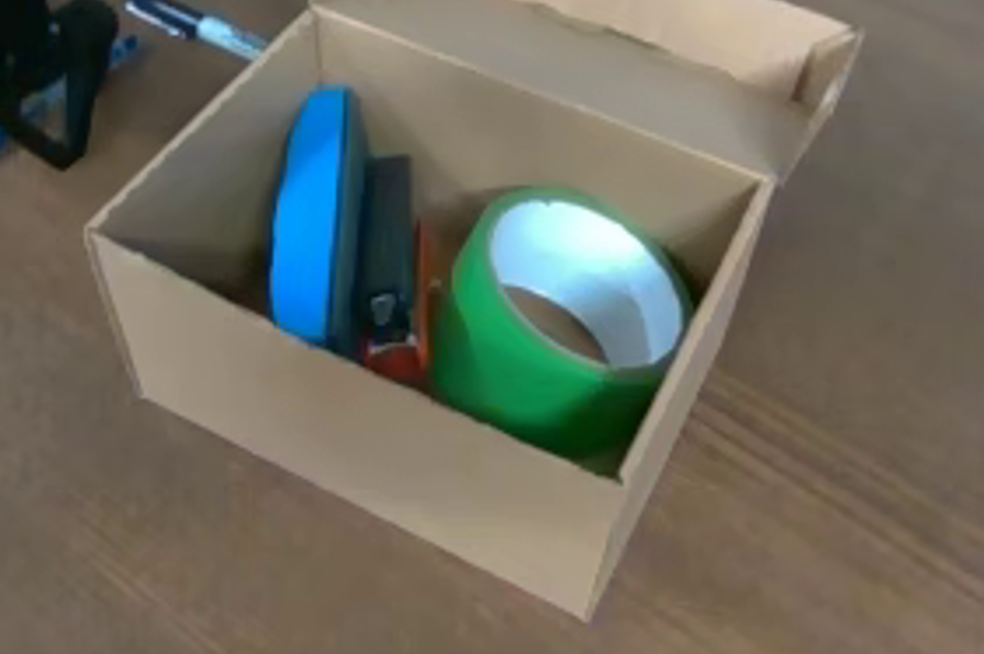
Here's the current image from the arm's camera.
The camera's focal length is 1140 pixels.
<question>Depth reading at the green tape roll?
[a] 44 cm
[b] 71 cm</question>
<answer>a</answer>
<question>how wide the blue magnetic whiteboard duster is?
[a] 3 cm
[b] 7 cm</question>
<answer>a</answer>
